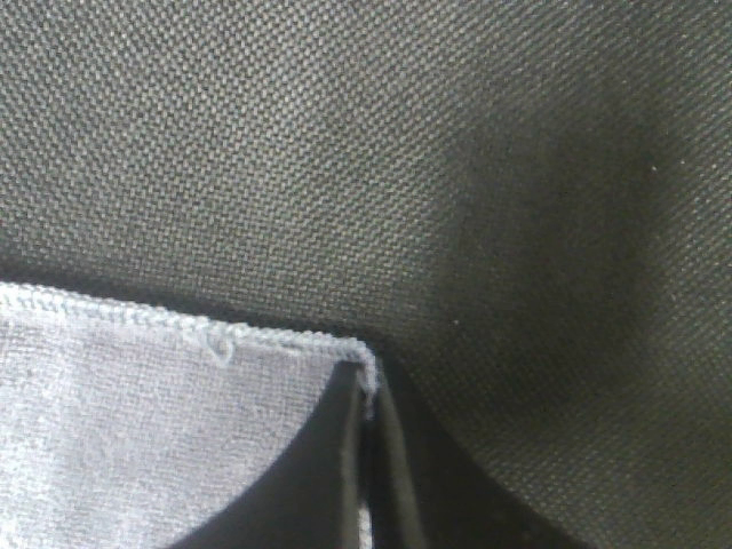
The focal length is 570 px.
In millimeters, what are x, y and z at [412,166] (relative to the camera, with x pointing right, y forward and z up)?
(9, 117, 18)

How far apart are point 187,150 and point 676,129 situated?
0.327 feet

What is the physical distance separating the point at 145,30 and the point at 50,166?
32 millimetres

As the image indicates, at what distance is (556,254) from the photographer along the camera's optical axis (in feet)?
0.388

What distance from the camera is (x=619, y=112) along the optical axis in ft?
0.389

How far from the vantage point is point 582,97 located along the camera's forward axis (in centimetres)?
11.8

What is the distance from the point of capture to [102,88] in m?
0.112

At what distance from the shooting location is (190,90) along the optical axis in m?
0.114

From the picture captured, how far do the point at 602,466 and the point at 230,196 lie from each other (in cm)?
9.4

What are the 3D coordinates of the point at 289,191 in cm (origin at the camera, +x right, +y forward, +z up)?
(-1.5, 11.5, 1.3)

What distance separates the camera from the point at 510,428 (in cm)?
11.9

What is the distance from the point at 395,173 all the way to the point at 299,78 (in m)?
0.027

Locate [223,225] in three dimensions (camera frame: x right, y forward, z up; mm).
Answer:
(-29, 115, 6)

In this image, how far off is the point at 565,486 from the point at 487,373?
0.094 feet

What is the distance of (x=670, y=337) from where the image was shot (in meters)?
0.121

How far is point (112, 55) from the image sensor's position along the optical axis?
0.112 m

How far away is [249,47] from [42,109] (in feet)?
0.137

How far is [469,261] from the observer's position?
117mm
